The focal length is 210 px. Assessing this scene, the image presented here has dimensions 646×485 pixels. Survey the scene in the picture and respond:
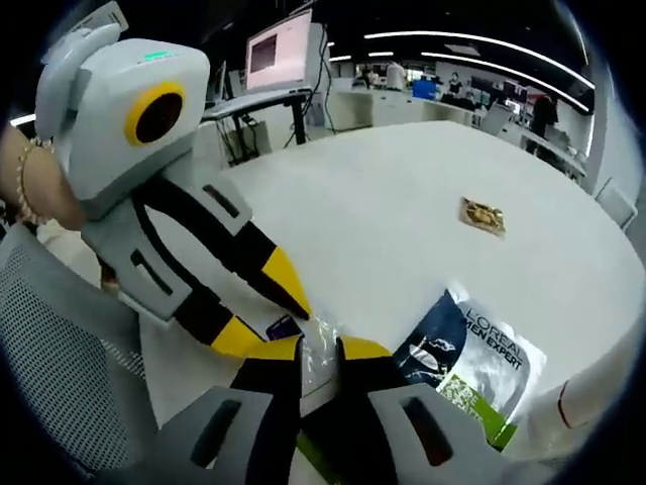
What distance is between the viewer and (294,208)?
10.04 inches

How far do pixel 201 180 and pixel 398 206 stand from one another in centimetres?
20.8

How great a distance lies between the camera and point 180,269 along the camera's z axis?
0.09m

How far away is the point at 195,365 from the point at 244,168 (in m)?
0.36

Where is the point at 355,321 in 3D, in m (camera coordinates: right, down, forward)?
(0.025, 0.054, 0.140)

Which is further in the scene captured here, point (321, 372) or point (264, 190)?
point (264, 190)

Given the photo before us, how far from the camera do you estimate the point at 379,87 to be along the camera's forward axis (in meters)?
3.36

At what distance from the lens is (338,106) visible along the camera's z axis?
292.9 cm

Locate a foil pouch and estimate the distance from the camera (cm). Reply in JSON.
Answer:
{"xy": [473, 354], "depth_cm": 10.0}

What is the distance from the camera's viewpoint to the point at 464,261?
16.6cm

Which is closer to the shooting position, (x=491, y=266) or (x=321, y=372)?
(x=321, y=372)

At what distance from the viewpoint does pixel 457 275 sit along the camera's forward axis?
156 millimetres

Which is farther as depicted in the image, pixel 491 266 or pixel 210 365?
pixel 491 266

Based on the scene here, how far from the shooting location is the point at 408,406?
5.0cm

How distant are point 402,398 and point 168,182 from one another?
0.466 feet

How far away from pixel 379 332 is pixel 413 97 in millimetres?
2781

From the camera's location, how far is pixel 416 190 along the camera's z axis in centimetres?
26.4

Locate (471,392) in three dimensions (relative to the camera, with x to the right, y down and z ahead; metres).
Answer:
(0.093, 0.091, 0.081)
